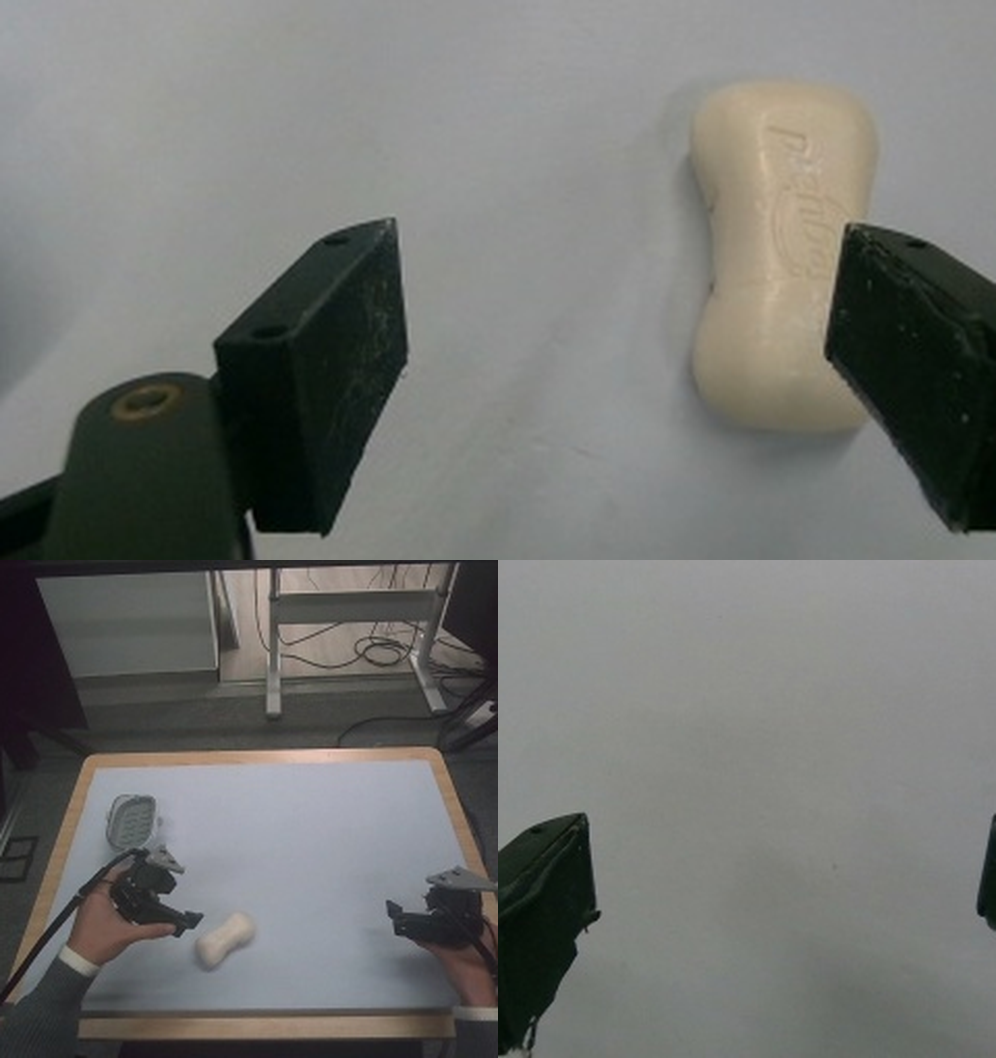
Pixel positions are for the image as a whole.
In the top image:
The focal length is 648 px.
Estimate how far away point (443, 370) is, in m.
0.177
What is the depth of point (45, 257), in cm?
17.7
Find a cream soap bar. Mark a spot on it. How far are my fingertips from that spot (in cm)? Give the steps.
Where the fingertips would meet: at (605, 252), depth ≈ 10.8 cm
Cream soap bar: at (783, 249), depth ≈ 15.9 cm
Forward = object depth - fingertip depth = 15.9 - 10.8 = 5.1 cm
Right of the fingertips ≈ 4.6 cm
Down from the fingertips ≈ -0.3 cm
Straight-line distance = √(forward² + right² + down²) = √(5.1² + 4.6² + (-0.3)²) = 6.9 cm
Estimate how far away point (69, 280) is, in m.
0.176
